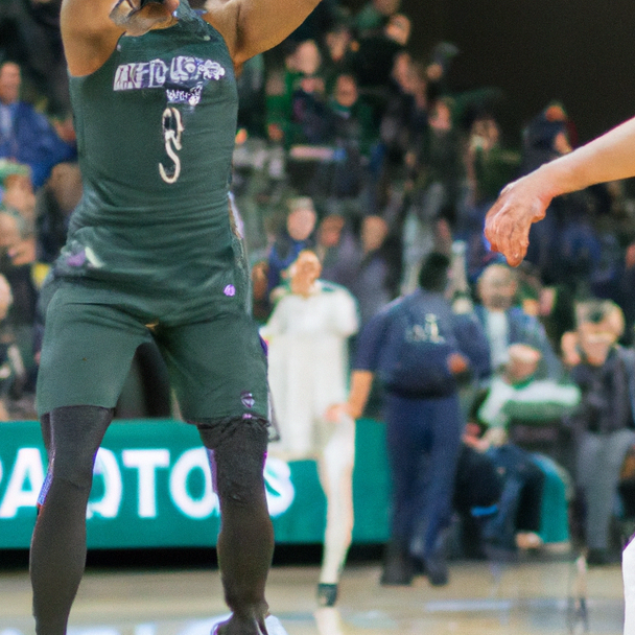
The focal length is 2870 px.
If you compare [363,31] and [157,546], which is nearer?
[157,546]

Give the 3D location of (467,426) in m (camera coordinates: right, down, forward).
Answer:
(0.90, 0.66, 17.35)

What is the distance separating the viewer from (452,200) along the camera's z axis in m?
22.0

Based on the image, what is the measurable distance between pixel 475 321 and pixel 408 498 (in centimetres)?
121

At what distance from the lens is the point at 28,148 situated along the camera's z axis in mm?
20354

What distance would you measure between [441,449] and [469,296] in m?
2.89

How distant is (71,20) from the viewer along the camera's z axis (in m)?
6.54

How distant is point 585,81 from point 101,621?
1744 centimetres

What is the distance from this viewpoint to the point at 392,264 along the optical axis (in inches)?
767

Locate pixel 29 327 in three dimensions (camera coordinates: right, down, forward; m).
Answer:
(-1.72, 0.06, 17.15)

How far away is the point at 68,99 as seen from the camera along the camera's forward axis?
22669 millimetres

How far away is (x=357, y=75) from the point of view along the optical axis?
23.2 meters

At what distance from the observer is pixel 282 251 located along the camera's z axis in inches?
733

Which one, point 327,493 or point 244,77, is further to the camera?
point 244,77

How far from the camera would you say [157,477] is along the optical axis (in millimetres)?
16799

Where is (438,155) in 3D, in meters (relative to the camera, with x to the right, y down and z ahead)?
(0.95, -1.28, 22.63)

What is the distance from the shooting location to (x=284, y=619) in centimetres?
1384

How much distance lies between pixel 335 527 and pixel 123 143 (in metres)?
8.78

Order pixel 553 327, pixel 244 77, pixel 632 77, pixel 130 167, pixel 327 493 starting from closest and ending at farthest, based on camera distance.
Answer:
pixel 130 167 → pixel 327 493 → pixel 553 327 → pixel 244 77 → pixel 632 77

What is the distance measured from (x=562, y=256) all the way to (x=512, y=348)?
13.4 ft

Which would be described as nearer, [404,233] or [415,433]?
[415,433]

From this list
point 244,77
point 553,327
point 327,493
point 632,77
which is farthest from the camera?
point 632,77

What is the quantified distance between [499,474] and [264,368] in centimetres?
1024
